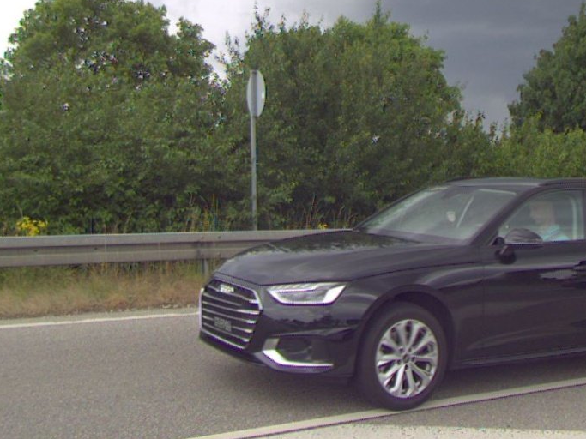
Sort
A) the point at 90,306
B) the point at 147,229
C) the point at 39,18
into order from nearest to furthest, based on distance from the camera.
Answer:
the point at 90,306 → the point at 147,229 → the point at 39,18

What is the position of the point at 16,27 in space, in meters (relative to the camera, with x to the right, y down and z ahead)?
(-10.73, -7.17, 32.54)

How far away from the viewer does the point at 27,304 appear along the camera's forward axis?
844cm

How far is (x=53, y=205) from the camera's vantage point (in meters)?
11.1

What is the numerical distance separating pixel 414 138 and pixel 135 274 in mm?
5240

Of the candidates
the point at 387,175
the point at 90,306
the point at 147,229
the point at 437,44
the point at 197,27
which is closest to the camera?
the point at 90,306

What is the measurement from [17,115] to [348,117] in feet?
16.9

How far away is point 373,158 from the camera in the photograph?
1295 centimetres

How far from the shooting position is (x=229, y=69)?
13315 mm

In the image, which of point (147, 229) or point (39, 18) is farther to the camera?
point (39, 18)

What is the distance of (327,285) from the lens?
20.1ft

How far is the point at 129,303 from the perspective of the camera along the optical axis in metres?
8.97

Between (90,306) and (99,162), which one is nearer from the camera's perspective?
(90,306)

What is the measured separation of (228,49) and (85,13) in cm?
2033

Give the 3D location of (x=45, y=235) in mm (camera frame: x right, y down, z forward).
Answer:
(-2632, 152, 9044)

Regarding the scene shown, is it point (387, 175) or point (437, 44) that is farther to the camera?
point (437, 44)

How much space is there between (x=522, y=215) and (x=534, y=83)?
1241 inches

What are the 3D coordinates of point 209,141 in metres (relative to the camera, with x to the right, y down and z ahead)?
(-1.13, -1.02, 11.44)

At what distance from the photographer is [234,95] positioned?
12.5 meters

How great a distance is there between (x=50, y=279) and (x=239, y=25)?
256 inches

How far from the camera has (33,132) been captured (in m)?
11.2

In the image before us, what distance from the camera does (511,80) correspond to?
124 feet

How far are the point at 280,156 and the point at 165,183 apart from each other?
6.13 feet
